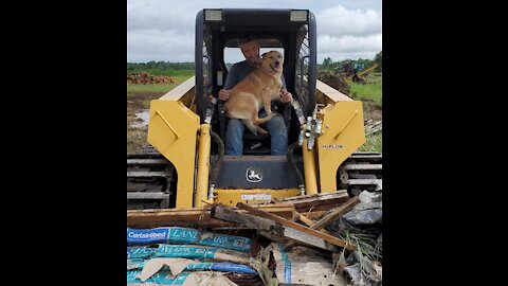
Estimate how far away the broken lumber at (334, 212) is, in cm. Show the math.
Edge pixels: (312, 228), (359, 198)
Actual span ≈ 38.2 cm
Apparent span = √((359 - 312)² + (228 - 198)²) = 56 px
Focal length ≈ 550 px
Distance = focal length × actual span / apparent span = 550 × 38.2 / 56 = 375.2 cm
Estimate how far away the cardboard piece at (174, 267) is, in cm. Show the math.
Edge pixels: (141, 270), (194, 261)
Actual span ≈ 33.2 cm
Apparent span = √((194 - 141)² + (270 - 261)²) = 54 px
Distance = focal length × actual span / apparent span = 550 × 33.2 / 54 = 338.1 cm
